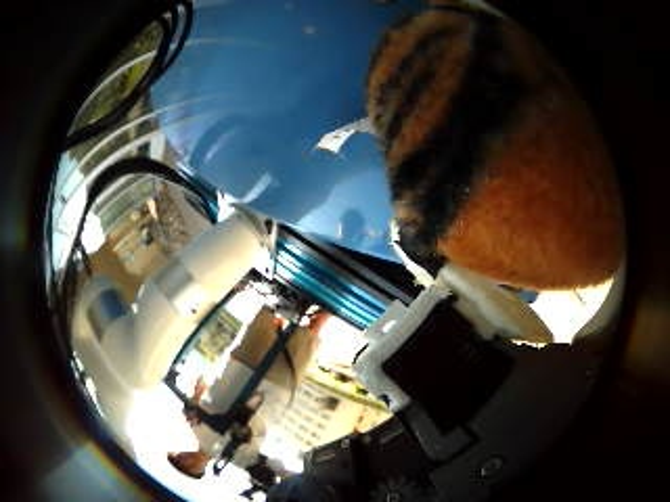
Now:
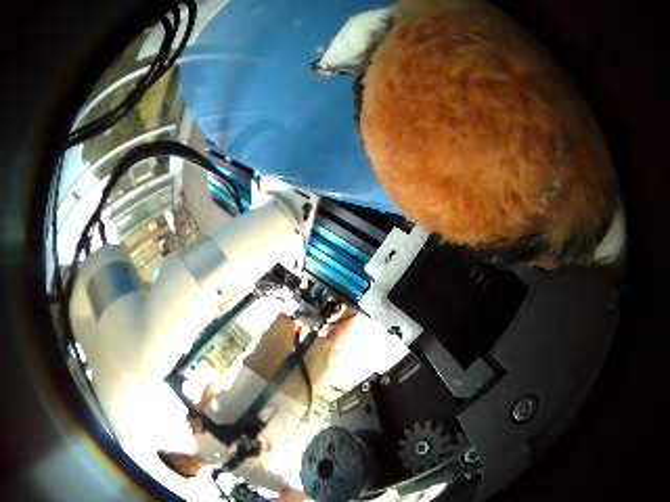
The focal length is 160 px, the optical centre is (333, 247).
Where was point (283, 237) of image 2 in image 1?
[248, 254]
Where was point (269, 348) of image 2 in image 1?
[253, 340]
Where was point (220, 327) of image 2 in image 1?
[208, 318]
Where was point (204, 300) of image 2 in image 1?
[181, 319]
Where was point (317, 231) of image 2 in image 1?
[281, 243]
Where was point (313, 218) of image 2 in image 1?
[276, 231]
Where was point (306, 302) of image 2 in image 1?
[284, 297]
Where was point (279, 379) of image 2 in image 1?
[264, 368]
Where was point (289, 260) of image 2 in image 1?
[261, 266]
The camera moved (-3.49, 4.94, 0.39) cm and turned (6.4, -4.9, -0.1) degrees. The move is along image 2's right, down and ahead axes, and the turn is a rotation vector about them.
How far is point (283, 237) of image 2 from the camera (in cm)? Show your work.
Same point in image 1: (248, 254)
Lens distortion: too large to triangulate
Estimated depth ~ 23.2 cm
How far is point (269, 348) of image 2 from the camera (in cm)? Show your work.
Same point in image 1: (253, 340)
Lens distortion: too large to triangulate
Estimated depth ~ 62.7 cm
